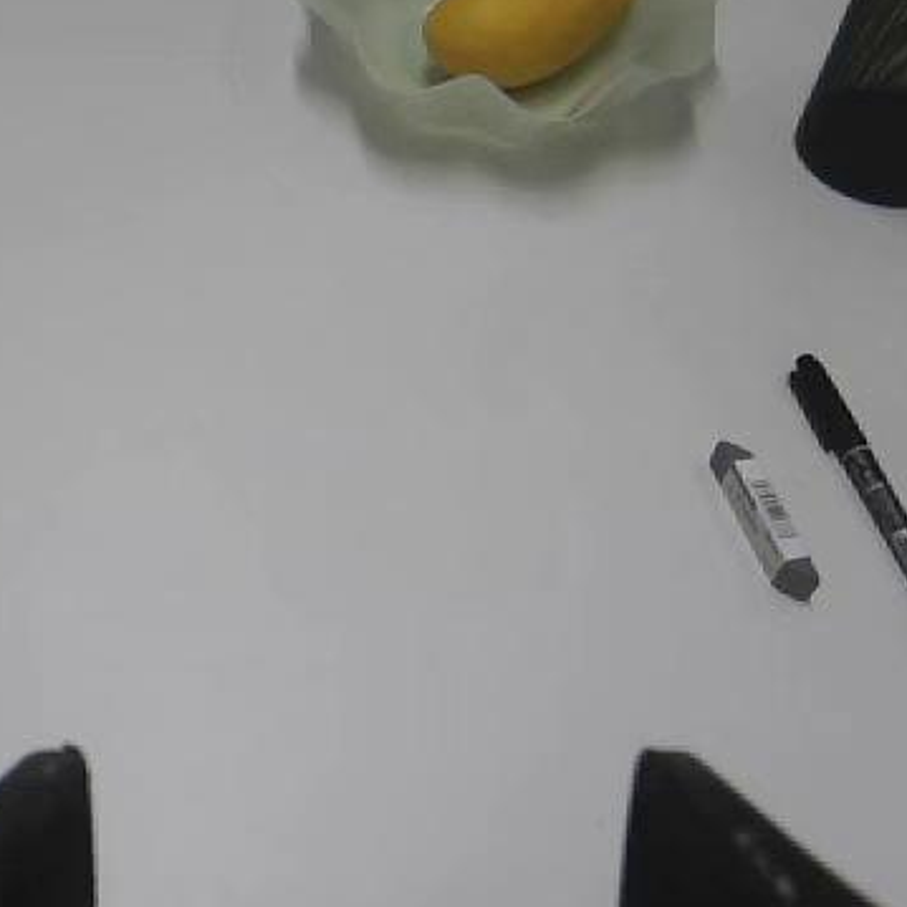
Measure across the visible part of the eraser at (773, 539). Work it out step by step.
Real size ≈ 6.7 cm
Edge pixels: (722, 440), (807, 603)
Apparent size = √((807 − 722)² + (603 − 440)²) = 184 px
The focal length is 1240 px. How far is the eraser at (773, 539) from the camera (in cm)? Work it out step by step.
Depth = focal length × real size / apparent size = 1240 × 6.7 / 184 = 45.2 cm
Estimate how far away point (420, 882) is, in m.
0.375
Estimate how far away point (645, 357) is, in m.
0.508
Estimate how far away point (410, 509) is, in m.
0.457
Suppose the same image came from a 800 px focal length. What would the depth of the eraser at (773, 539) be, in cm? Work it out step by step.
Depth = focal length × real size / apparent size = 800 × 6.7 / 184 = 29.1 cm
